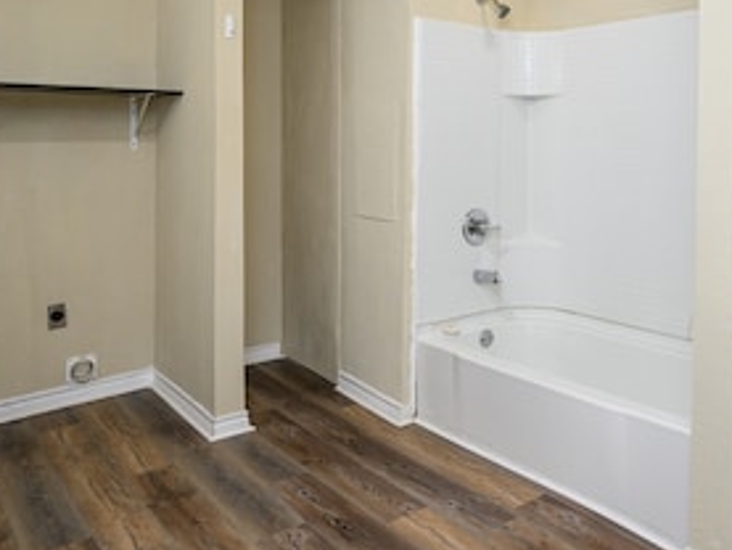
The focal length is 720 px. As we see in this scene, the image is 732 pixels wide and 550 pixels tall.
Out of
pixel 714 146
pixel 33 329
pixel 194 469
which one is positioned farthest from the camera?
pixel 33 329

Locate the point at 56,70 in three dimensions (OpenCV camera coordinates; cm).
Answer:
(-136, -96, 351)

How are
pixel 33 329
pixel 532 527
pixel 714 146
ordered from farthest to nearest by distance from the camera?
pixel 33 329, pixel 532 527, pixel 714 146

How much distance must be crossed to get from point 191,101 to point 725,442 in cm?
256

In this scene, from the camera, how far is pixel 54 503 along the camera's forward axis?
2.93 m

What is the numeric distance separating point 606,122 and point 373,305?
4.46 feet

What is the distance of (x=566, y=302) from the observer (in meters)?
3.35

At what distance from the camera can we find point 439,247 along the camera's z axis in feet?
10.7

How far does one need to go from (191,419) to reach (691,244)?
2.30 meters

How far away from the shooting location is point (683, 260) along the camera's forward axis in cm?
278

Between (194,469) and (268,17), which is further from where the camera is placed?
(268,17)

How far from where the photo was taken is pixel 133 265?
3849 mm

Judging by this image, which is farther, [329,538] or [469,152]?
[469,152]

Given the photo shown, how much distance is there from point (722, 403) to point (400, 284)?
1.58 meters

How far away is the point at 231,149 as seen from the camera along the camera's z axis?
3149 millimetres

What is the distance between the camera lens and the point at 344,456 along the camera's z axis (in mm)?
3081

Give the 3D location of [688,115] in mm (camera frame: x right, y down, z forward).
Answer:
(1301, -639, 2654)

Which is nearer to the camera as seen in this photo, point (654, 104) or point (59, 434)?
point (654, 104)

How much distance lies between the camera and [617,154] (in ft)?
9.83

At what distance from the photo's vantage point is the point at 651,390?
2.93 m

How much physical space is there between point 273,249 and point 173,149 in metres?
0.89

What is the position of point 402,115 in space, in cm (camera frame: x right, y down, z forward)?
(17, -71, 311)

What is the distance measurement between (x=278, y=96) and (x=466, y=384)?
78.9 inches
